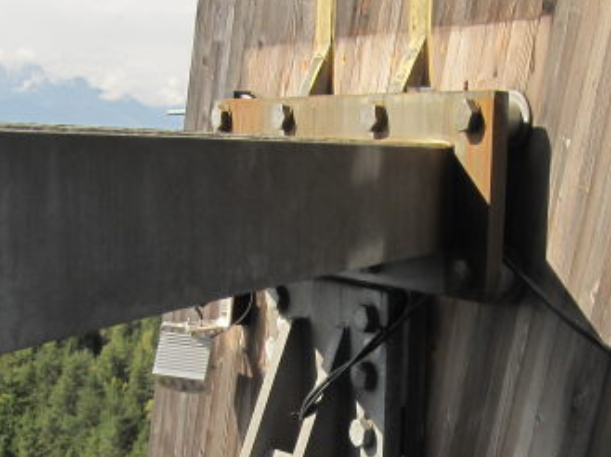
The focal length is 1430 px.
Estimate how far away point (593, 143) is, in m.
2.366
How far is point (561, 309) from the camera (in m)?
2.420
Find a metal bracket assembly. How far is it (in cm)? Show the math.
Pixel: (416, 123)
Opposite edges: (220, 101), (502, 216)
Apparent span = sqrt((502 - 220)^2 + (216 - 101)^2) = 305 px
Real span: about 52.1 cm
Depth = focal length * real span / apparent span = 1430 * 52.1 / 305 = 244.3 cm
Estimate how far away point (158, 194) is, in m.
1.901
